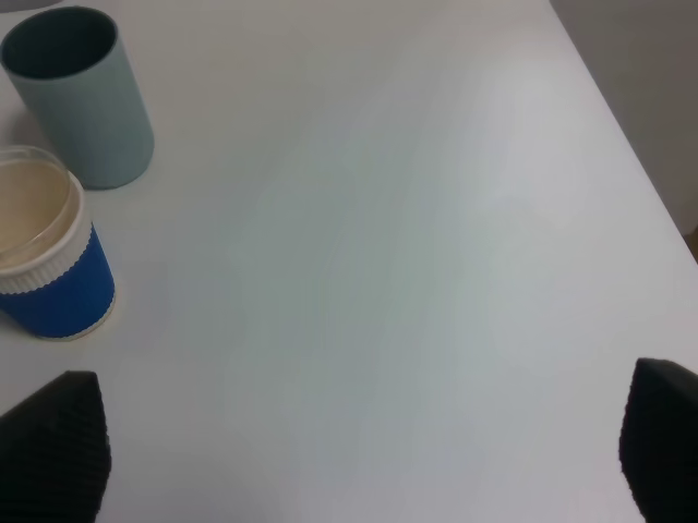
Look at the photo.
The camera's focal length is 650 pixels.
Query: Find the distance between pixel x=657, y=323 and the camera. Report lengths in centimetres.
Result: 37.9 centimetres.
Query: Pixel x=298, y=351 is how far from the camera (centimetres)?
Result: 37.5 centimetres.
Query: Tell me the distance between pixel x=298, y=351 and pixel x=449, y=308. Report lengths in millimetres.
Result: 93 millimetres.
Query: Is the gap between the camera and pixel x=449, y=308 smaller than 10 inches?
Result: Nope.
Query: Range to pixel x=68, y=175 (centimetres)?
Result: 34.9 centimetres.
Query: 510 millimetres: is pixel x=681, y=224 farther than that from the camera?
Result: Yep.
